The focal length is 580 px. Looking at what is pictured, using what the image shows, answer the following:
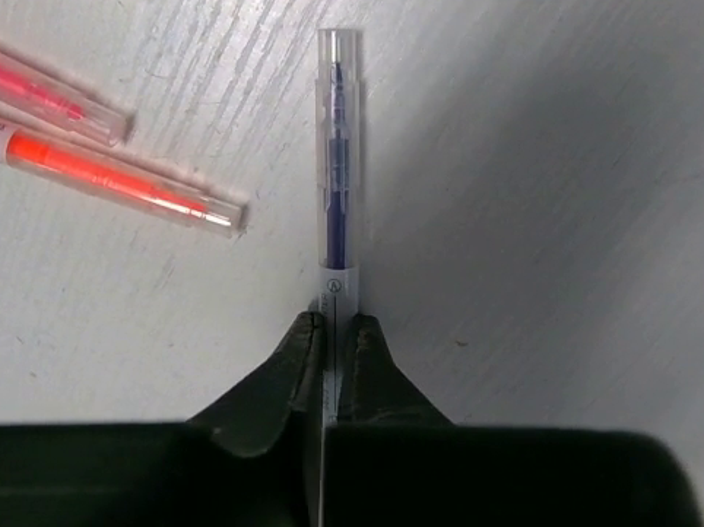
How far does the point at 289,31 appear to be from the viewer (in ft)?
0.404

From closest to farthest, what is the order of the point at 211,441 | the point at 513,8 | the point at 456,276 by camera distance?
the point at 211,441 < the point at 513,8 < the point at 456,276

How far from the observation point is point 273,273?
0.147m

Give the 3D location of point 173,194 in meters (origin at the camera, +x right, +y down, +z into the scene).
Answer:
(-0.042, -0.016, 0.136)

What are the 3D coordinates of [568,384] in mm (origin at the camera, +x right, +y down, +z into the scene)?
(58, 33, 153)

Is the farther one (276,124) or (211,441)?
(276,124)

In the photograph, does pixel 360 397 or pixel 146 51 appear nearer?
pixel 360 397

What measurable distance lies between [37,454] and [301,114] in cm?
10.7

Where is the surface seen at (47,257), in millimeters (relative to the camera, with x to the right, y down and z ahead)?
(-80, -2, 150)

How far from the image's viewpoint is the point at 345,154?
0.436 ft

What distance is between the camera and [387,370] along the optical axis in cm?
10.3

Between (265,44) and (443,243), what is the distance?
0.061 metres

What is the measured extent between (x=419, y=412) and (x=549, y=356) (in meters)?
0.078

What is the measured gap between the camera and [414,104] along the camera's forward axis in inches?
5.00

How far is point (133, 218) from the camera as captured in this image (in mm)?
144

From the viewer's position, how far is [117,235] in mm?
146

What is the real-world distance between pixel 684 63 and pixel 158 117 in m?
0.116

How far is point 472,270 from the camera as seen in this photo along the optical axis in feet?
0.465

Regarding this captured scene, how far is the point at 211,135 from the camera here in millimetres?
134

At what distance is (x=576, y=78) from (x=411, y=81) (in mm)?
35

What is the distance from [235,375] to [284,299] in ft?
0.094

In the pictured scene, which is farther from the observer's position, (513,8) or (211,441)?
(513,8)

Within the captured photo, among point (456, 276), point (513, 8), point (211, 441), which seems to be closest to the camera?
point (211, 441)
